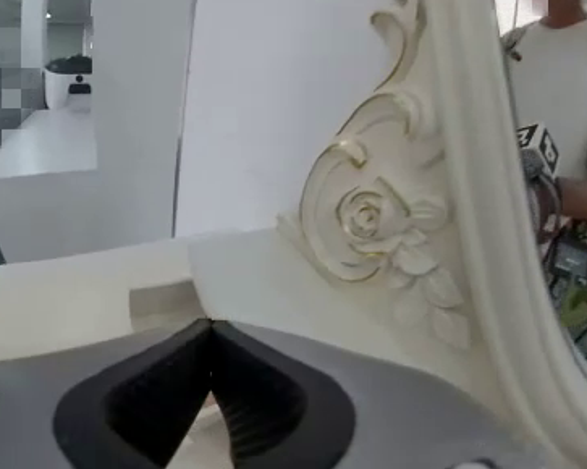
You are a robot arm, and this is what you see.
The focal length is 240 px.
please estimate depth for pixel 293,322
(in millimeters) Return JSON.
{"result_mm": 231}
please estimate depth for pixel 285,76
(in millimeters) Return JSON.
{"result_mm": 303}
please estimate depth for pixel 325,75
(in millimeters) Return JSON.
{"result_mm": 259}
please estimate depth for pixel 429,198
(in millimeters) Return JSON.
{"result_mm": 192}
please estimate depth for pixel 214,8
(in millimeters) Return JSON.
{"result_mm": 370}
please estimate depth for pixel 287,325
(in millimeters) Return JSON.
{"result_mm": 224}
